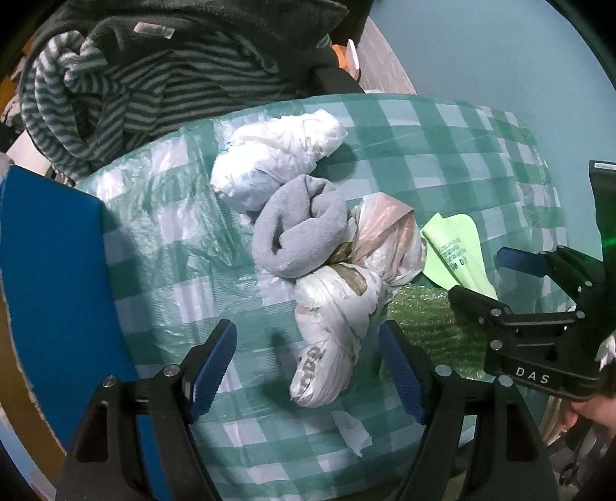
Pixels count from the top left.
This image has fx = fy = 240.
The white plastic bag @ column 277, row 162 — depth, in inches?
5.0 inches

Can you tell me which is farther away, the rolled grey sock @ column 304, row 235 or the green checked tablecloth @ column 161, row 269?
the green checked tablecloth

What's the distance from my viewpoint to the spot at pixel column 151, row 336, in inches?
6.0 inches

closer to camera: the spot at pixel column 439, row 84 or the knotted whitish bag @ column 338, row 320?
the knotted whitish bag @ column 338, row 320

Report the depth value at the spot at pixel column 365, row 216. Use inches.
5.5 inches

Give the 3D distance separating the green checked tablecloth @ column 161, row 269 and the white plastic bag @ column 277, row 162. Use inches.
4.6 inches

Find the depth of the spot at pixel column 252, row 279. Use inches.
6.3 inches

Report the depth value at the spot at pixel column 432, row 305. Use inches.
6.1 inches

